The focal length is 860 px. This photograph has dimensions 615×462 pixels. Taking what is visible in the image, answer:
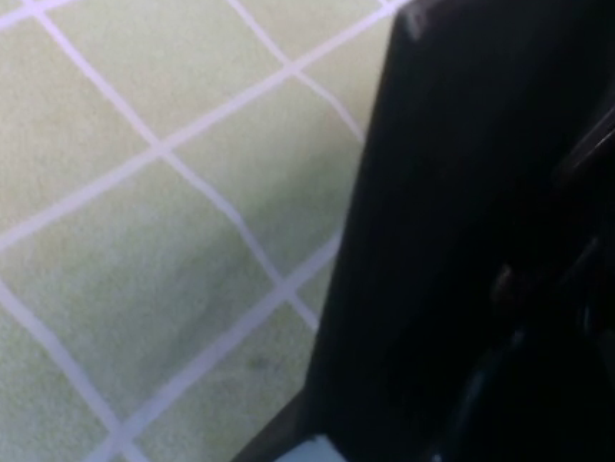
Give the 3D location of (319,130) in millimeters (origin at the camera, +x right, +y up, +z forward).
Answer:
(3, 23, 201)

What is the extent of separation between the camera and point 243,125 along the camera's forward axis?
0.626 feet

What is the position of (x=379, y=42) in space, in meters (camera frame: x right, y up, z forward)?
(0.019, 0.050, 0.228)

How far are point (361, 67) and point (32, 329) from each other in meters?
0.11

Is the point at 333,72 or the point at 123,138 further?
the point at 333,72

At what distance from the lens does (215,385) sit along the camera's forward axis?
15.7 cm

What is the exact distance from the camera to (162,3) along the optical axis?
0.646ft

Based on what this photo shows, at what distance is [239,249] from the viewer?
17.4 cm

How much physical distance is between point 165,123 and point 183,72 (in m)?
0.02

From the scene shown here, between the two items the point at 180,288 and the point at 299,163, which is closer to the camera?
the point at 180,288

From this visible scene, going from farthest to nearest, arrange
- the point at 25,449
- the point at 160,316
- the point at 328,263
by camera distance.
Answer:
1. the point at 328,263
2. the point at 160,316
3. the point at 25,449

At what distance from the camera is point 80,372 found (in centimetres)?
14.6

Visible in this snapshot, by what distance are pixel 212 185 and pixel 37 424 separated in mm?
61

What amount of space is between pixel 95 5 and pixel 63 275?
66 mm

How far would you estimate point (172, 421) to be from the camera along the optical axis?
0.493 feet

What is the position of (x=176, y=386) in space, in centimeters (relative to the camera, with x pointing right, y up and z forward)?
(-2.3, -2.8, 15.3)

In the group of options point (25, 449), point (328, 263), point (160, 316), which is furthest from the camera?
point (328, 263)

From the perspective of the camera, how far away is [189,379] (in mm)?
155

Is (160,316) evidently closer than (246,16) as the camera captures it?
Yes

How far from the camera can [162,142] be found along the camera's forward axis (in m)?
0.18

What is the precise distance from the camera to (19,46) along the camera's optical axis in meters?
0.17

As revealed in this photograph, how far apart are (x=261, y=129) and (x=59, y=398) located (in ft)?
0.25

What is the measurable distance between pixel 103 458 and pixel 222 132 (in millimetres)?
75
